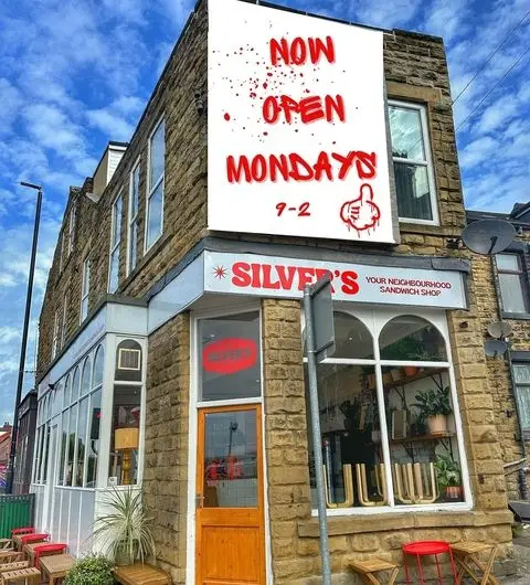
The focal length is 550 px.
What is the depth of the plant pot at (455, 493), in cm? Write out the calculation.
Edge pixels: (445, 493), (462, 493)
Real size ≈ 21.8 cm
Size in pixels = 462 − 445 = 17 px
Distance from the camera = focal length × real size / size in pixels = 550 × 21.8 / 17 = 705.3 cm
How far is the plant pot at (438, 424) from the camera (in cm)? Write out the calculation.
Edge pixels: (437, 414), (437, 436)
Real size ≈ 30.3 cm
Size in pixels = 436 − 414 = 22 px
Distance from the camera = focal length × real size / size in pixels = 550 × 30.3 / 22 = 757.5 cm
